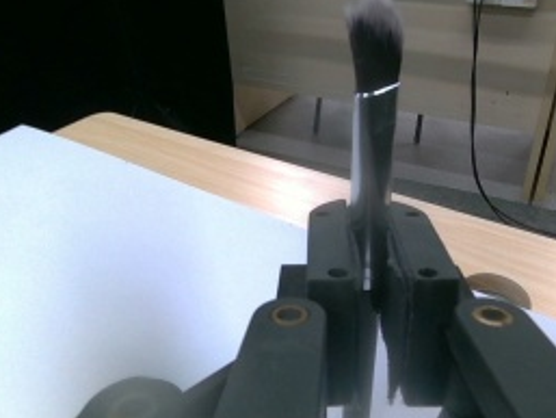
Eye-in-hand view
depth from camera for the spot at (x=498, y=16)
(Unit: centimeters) 117.9 cm
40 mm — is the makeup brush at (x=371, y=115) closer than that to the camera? No
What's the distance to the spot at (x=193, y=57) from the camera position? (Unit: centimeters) 132.7 cm
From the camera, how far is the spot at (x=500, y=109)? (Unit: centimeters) 131.2 cm
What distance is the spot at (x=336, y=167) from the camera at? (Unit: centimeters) 175.3 cm
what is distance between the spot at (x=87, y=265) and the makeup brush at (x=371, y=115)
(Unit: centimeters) 31.9 cm
